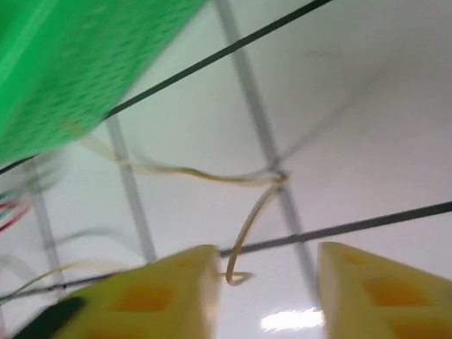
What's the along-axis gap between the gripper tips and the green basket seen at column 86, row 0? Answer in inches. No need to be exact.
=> Looks like 2 in.
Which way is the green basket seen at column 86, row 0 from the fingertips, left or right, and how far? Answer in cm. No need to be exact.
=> Estimate: 6 cm left.
